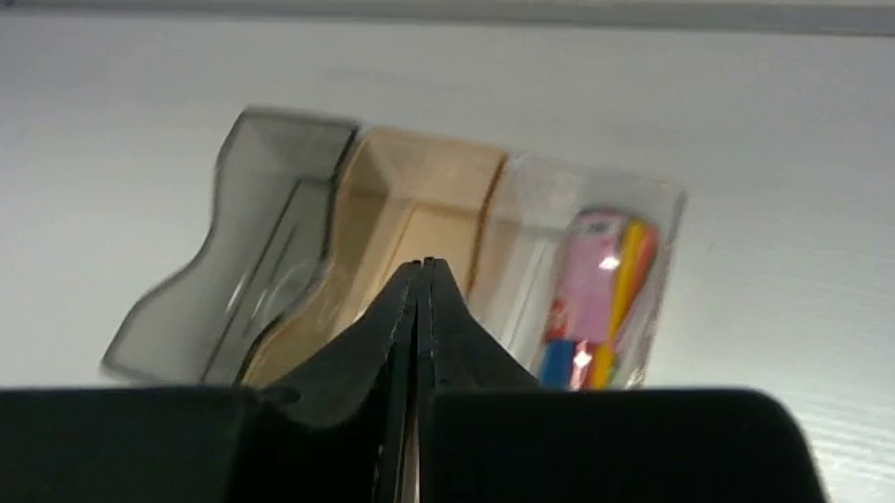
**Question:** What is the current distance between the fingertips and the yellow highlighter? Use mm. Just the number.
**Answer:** 167

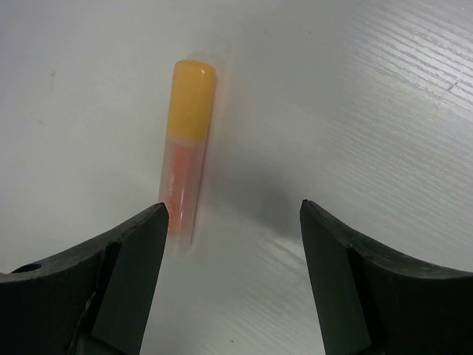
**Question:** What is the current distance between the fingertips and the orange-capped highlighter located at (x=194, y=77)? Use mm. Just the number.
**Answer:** 72

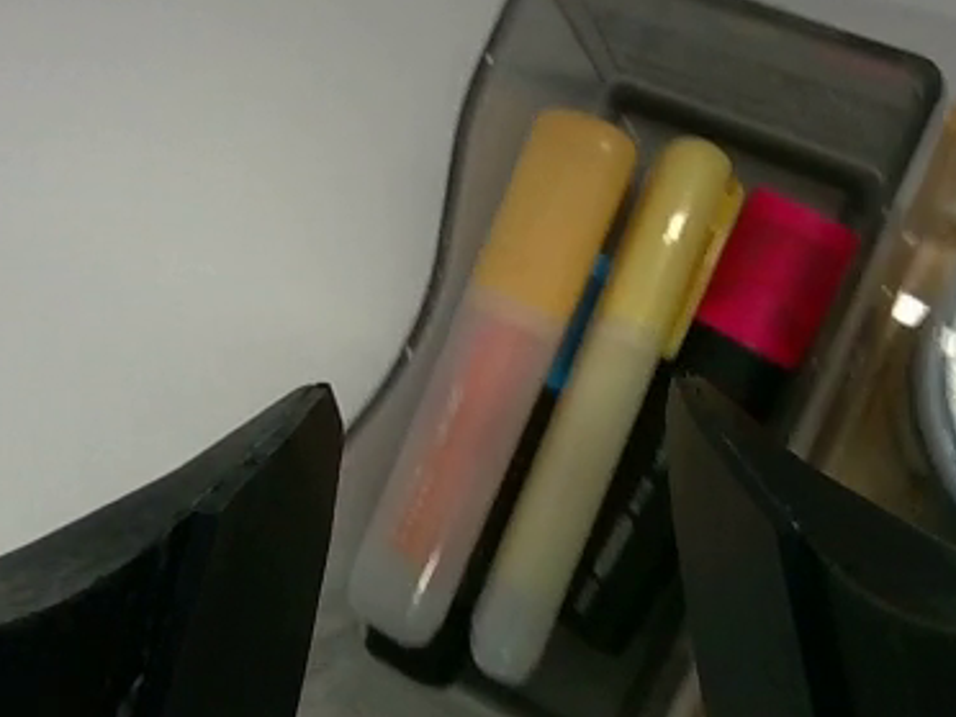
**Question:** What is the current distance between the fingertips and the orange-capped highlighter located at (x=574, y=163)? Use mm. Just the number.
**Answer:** 77

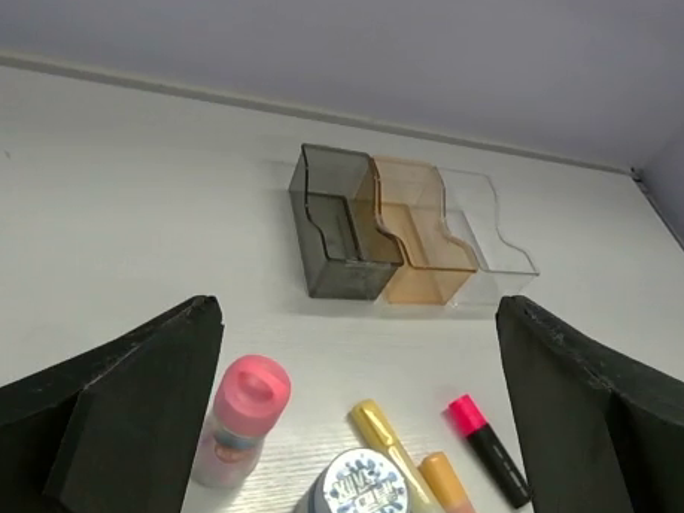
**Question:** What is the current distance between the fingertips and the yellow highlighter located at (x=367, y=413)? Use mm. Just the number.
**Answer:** 360

